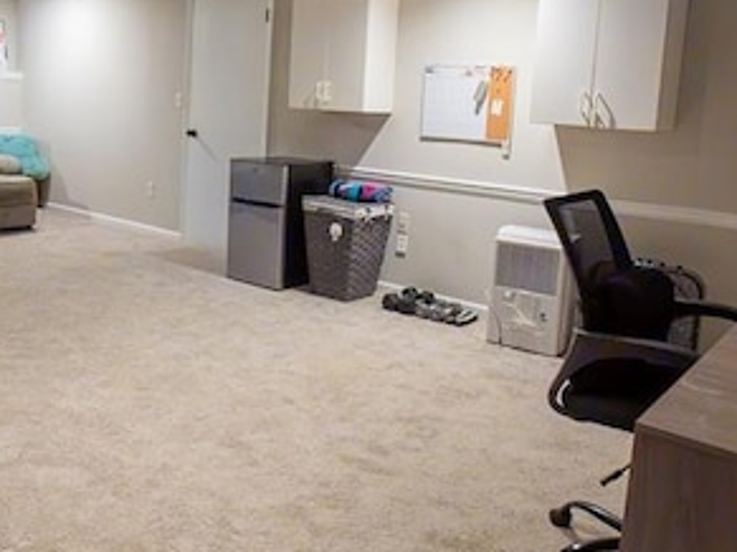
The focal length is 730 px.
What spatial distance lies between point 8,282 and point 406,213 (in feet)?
8.40

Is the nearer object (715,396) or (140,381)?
(715,396)

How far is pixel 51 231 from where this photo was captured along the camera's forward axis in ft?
19.6

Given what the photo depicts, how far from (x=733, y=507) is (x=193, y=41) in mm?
5133

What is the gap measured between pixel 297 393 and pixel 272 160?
210cm

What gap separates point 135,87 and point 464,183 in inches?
125

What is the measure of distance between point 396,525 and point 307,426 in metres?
0.66

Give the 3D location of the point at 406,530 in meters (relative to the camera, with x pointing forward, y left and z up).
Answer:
(2.32, -0.10, -0.74)

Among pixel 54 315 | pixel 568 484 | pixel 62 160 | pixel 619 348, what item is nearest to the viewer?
pixel 619 348

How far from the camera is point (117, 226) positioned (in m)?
6.32

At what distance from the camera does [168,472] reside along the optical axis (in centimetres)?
248

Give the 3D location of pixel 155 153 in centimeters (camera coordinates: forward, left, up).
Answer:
(600, 182, 105)

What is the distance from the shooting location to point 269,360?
139 inches

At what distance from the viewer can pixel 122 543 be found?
82.9 inches

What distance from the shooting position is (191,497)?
235cm

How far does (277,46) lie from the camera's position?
5.13m

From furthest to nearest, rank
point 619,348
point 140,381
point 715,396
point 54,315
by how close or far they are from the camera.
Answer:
point 54,315, point 140,381, point 619,348, point 715,396

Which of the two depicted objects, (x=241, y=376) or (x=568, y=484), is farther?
(x=241, y=376)

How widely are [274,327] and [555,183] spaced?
5.71 feet

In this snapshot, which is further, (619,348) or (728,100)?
(728,100)

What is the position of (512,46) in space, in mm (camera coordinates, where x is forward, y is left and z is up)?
(4146, -812, 1316)

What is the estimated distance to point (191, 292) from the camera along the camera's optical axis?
455 cm

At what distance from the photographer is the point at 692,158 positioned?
3.73m
